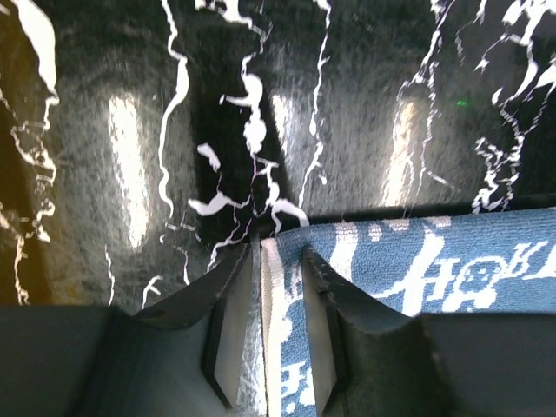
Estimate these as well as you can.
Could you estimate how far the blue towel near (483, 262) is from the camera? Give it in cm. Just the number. 16.4
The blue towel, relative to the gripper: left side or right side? right
